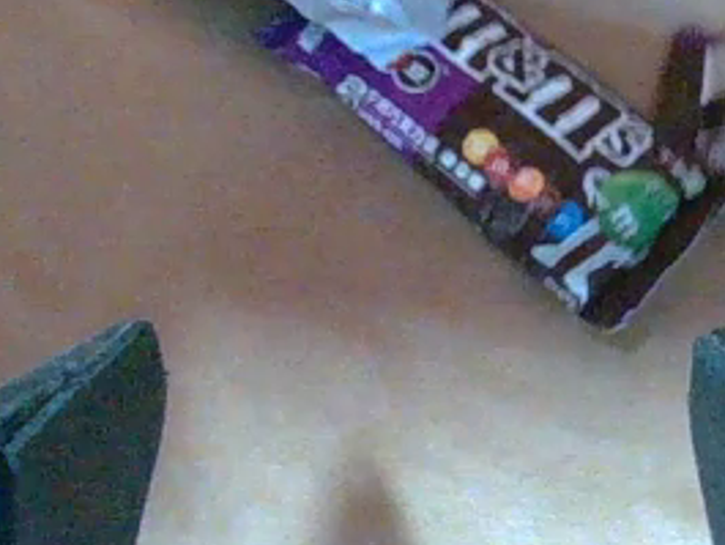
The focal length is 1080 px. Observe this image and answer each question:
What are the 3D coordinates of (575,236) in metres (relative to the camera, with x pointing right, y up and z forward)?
(0.051, 0.009, 0.254)

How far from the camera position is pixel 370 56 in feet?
0.903

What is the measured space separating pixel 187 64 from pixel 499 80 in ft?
0.260

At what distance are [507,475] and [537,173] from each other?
0.076 meters

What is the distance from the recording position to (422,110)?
273 mm

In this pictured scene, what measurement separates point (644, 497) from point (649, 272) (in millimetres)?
52

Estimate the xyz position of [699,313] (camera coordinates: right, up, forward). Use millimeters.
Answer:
(85, -10, 264)

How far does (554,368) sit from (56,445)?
5.92 inches

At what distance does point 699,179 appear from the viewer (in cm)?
26.3

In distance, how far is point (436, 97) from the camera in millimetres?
274

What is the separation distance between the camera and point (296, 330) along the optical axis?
0.239m

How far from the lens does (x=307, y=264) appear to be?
0.250m

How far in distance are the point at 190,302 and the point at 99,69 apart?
69 millimetres

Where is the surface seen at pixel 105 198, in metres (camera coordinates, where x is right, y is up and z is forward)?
(-0.058, 0.017, 0.250)

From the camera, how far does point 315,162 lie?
267 mm

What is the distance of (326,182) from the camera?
265 mm

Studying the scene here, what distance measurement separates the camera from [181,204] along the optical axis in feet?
0.826

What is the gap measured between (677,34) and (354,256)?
126mm
